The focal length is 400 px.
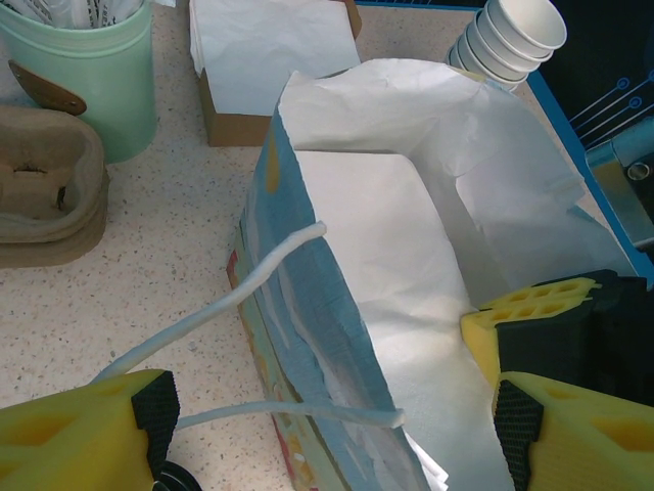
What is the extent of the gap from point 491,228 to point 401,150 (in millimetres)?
77

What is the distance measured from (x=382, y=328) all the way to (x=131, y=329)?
0.799 feet

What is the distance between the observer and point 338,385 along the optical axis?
0.15m

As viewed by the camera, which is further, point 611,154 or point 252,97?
point 252,97

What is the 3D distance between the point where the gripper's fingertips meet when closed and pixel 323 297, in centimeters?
5.2

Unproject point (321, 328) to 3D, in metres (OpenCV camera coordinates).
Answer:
(-0.002, 0.032, 0.150)

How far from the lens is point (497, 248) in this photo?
221 mm

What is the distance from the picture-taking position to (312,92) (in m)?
0.17

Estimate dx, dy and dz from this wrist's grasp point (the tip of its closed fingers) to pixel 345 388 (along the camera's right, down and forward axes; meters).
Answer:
(0.006, 0.018, 0.052)

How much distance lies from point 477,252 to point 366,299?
0.248 feet

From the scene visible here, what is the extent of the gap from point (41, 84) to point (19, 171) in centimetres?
7.0

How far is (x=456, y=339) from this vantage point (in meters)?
0.21

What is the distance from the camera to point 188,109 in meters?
0.44

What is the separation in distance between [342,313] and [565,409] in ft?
0.24

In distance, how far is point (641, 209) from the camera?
0.13 m

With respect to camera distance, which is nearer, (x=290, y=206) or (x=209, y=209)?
(x=290, y=206)

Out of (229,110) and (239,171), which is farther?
(239,171)

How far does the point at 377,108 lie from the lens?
206mm

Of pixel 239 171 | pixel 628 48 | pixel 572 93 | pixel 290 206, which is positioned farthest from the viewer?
pixel 572 93

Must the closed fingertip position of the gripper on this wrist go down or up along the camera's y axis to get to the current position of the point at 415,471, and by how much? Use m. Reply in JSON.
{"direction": "down", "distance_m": 0.037}

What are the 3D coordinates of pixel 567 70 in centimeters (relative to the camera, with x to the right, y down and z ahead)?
(42.4, -30.8, 69.3)

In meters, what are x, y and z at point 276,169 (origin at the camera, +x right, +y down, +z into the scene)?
(-0.021, -0.031, 0.163)

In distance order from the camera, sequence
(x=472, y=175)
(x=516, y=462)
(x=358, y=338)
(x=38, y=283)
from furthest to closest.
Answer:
(x=38, y=283) → (x=472, y=175) → (x=358, y=338) → (x=516, y=462)

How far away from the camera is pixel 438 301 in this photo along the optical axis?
21.3 cm

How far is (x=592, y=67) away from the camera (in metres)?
0.66

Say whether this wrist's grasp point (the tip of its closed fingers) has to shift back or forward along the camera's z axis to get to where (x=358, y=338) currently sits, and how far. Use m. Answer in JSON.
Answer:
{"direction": "forward", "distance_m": 0.036}

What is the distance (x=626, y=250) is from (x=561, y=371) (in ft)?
2.02
